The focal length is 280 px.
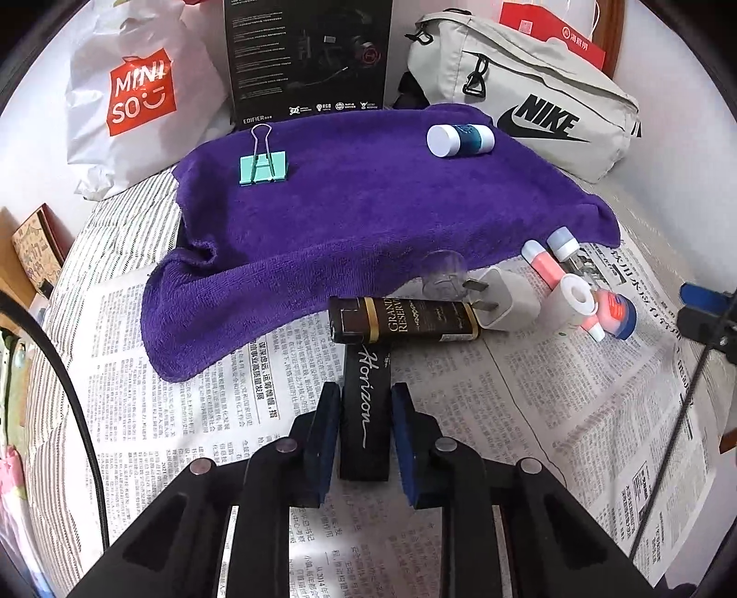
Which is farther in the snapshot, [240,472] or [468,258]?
[468,258]

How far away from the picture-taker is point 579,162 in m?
0.275

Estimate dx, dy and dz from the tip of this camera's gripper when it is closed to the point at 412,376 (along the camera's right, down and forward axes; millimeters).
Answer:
(23, -8, 3)

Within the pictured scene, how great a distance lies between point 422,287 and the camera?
6.15 inches

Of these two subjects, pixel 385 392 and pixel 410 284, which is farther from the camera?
pixel 410 284

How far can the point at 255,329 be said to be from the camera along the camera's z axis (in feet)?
0.449

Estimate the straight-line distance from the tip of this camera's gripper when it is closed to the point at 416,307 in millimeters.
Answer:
48

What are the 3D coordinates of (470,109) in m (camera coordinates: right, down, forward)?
(0.134, -0.266, 0.266)

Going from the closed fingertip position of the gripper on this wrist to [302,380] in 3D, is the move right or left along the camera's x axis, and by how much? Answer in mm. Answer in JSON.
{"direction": "left", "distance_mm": 29}

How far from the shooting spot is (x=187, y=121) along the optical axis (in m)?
0.220

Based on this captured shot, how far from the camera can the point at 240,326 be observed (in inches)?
5.17

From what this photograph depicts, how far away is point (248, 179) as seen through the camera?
20.6 cm

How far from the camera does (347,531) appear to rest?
3.58 inches

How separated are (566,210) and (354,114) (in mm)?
225

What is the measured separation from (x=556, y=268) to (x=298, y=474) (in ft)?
0.645

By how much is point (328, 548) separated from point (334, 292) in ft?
0.390

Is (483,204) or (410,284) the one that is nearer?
(410,284)

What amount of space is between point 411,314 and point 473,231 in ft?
0.203

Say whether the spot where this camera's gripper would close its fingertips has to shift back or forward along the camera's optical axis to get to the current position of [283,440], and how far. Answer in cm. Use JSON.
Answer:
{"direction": "back", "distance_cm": 5.2}

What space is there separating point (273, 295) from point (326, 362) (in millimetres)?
41

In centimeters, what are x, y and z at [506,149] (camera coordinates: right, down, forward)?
(16.3, -19.4, 25.0)

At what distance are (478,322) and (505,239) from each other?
0.065 metres

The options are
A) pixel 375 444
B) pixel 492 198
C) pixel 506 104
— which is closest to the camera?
pixel 375 444

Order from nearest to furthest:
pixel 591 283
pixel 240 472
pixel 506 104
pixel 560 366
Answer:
1. pixel 240 472
2. pixel 560 366
3. pixel 591 283
4. pixel 506 104

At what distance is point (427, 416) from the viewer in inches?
3.71

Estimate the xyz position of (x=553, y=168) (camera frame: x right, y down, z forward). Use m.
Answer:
(0.195, -0.156, 0.211)

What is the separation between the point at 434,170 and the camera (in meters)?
0.233
